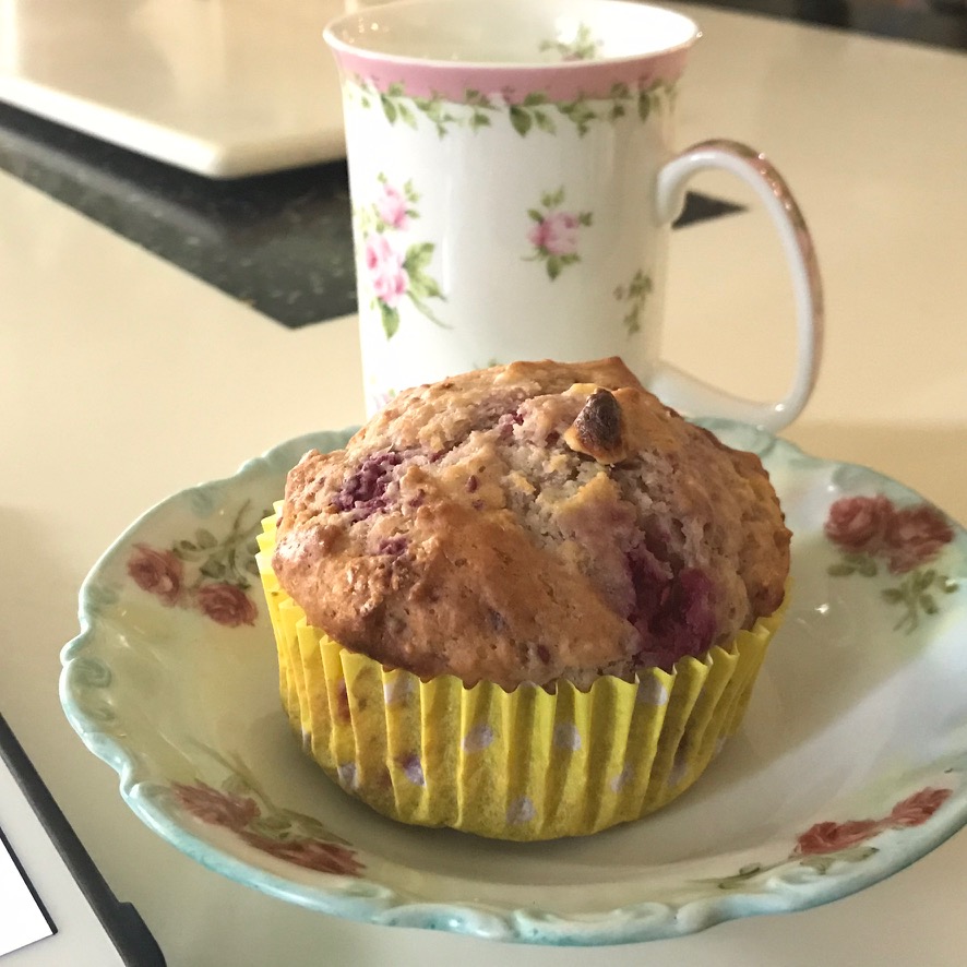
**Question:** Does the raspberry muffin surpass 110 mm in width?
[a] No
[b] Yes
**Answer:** a

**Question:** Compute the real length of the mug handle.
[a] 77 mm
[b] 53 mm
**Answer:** b

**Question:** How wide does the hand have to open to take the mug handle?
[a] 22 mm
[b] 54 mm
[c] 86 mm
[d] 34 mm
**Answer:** d

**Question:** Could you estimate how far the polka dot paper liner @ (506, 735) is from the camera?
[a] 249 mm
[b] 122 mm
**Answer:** a

